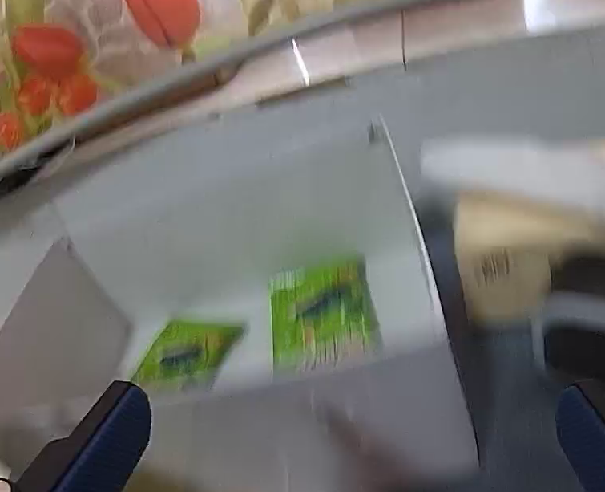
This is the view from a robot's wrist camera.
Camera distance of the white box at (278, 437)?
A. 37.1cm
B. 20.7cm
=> B.
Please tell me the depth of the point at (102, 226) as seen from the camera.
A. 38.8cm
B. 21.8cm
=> A.
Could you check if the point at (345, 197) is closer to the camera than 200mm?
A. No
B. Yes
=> A.
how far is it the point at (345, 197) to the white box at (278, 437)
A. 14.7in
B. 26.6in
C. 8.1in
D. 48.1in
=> C.
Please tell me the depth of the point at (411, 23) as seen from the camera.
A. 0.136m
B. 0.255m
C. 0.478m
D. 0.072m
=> C.
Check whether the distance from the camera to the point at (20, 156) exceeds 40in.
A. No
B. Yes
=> A.
